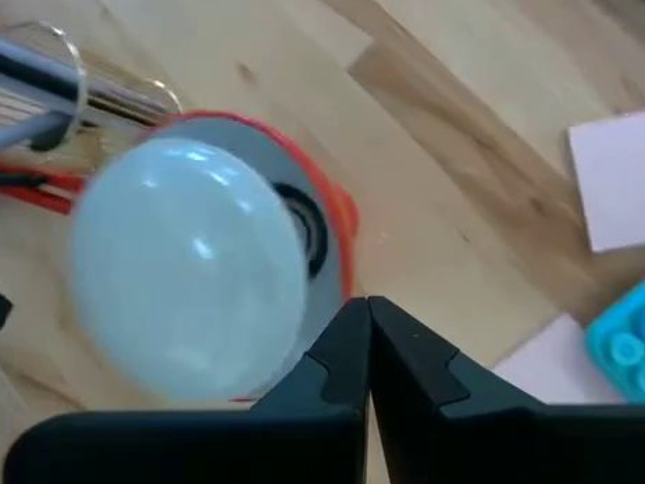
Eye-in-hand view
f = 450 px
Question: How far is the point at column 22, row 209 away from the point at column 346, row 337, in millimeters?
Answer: As the crow flies, the point at column 22, row 209 to the point at column 346, row 337 is 395 millimeters.

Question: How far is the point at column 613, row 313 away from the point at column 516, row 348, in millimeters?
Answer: As the crow flies, the point at column 613, row 313 to the point at column 516, row 348 is 59 millimeters.

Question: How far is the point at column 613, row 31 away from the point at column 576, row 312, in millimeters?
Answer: As the crow flies, the point at column 613, row 31 to the point at column 576, row 312 is 171 millimeters.

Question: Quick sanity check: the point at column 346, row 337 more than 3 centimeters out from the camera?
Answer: yes

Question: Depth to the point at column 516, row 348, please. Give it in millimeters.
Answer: Seen from the camera, the point at column 516, row 348 lies at a depth of 276 millimeters.

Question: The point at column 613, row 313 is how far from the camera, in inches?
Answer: The range from the camera to the point at column 613, row 313 is 9.6 inches.

